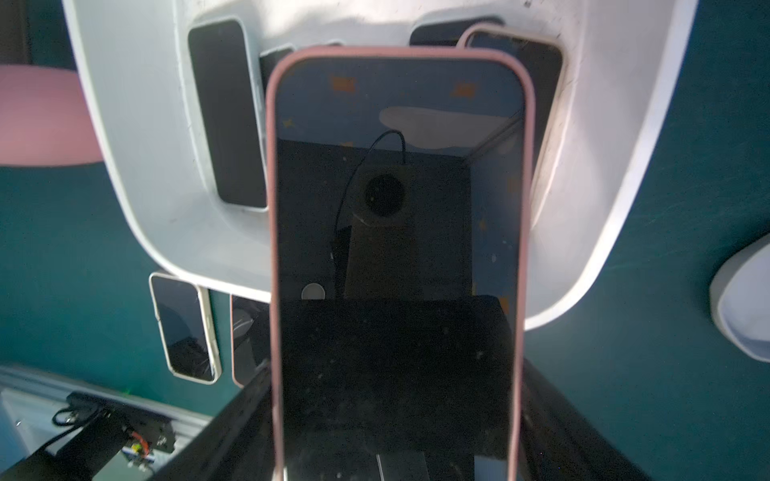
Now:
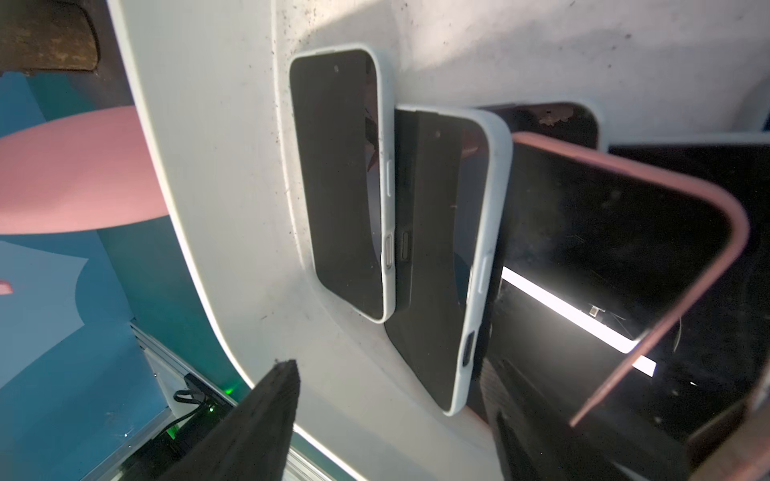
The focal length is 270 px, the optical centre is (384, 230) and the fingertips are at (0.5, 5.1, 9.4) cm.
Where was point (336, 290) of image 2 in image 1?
[232, 200]
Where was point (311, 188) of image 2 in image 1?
[209, 124]
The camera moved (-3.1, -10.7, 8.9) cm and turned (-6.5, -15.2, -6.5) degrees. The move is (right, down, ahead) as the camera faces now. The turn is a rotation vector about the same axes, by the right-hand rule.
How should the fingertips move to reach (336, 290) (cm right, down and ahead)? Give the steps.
Same point in image 1: (232, 200)
Lens distortion: small
Without the rotation = (232, 200) rotated by (6.5, 15.2, 6.5) degrees = (319, 161)
Shift in y = 161 − 290 = -129 px
Pixels from centre = 161 − 230 = -69 px
Depth = (focal length × move down − pixels from centre × move ahead) ÷ shift = (270 × (-10.7) − (-69) × 8.9) ÷ (-129) = (-2889 − (-614.1)) ÷ (-129) = -2274.9 ÷ (-129) = 17.6 cm
Right of the camera ≈ -3.1 cm
Down from the camera ≈ 3.7 cm
Offset = (right, down, depth) − fingertips = (-3.1, 3.7, 17.6) − (0.5, 5.1, 9.4) = (-3.6, -1.4, 8.2) cm
Between the fingers? no
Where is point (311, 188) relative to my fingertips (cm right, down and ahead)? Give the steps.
Same point in image 1: (209, 124)
Lens distortion: small, but non-square pixels can throw off triangulation
Estimated depth ≈ 16.4 cm
Right of the camera ≈ -4.5 cm
Down from the camera ≈ -2.4 cm
Offset = (right, down, depth) − fingertips = (-4.5, -2.4, 16.4) − (0.5, 5.1, 9.4) = (-5.0, -7.5, 7.0) cm
Between the fingers? no
